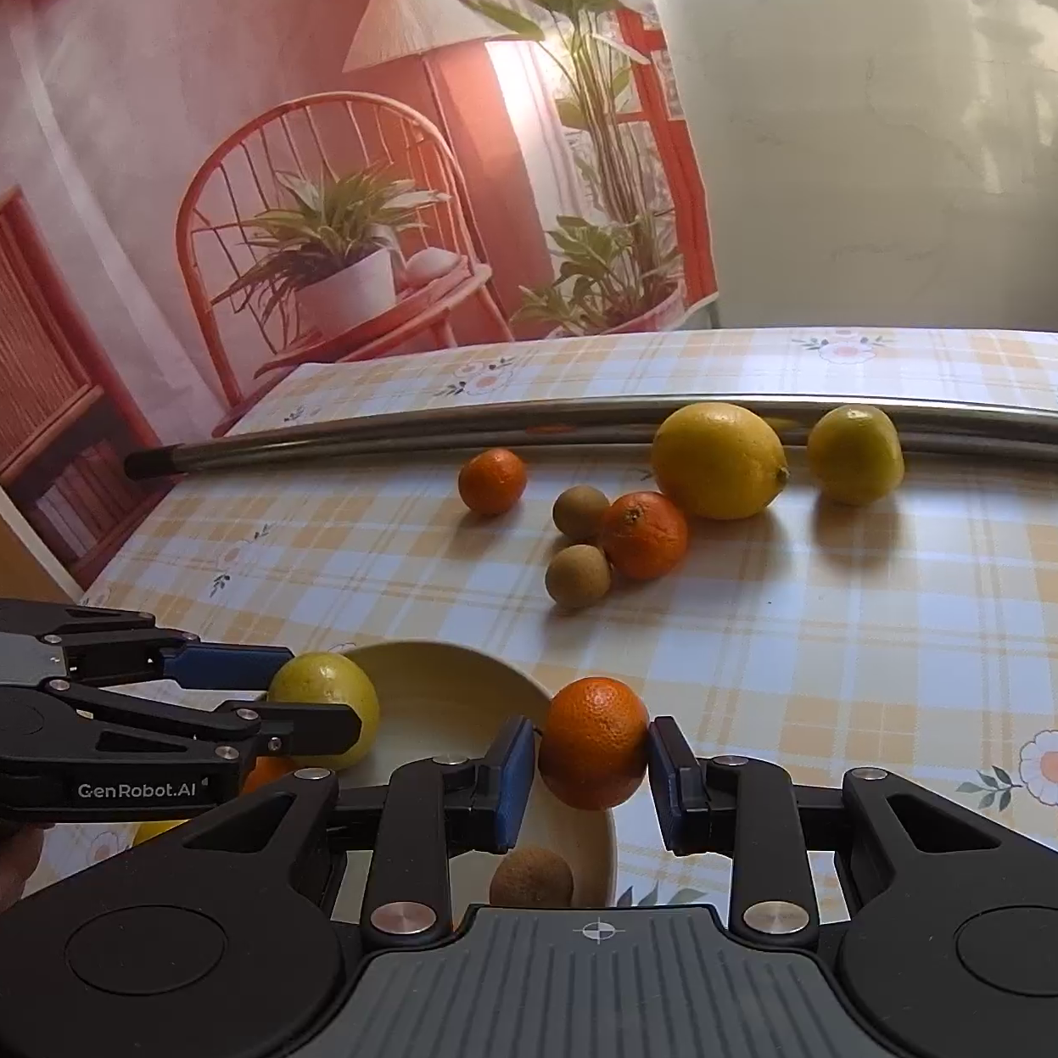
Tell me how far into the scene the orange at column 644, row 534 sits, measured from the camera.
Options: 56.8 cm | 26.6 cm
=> 26.6 cm
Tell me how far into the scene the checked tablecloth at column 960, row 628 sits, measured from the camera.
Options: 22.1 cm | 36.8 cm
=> 22.1 cm
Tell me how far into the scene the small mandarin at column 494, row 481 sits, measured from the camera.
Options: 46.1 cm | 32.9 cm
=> 32.9 cm
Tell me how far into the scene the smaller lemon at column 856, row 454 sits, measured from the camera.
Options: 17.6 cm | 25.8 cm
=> 25.8 cm
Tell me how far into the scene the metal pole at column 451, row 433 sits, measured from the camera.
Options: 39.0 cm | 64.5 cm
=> 39.0 cm
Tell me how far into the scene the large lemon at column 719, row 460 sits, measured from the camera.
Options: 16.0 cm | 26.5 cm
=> 26.5 cm
